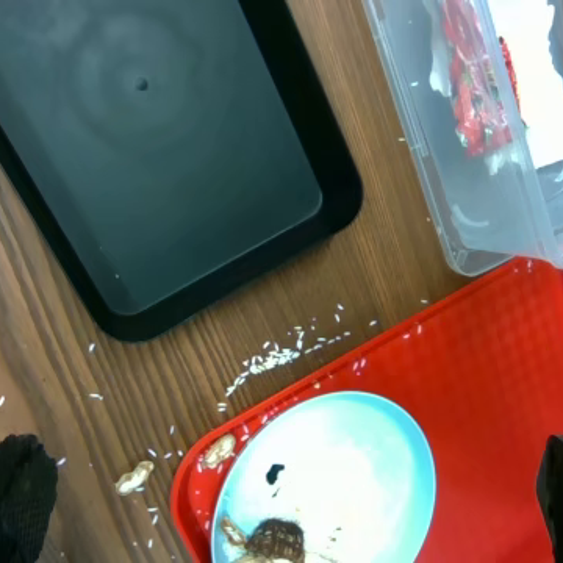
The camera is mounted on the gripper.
Of the black tray at pixel (230, 190) and the red tray at pixel (488, 366), the object located closer to the end-effector's fingertips is the black tray.
Side of the light blue plate at pixel (346, 440) the gripper is on (as seen in the image): left
Looking at the image, the black tray at pixel (230, 190) is positioned relative to the light blue plate at pixel (346, 440) in this vertical direction: up.
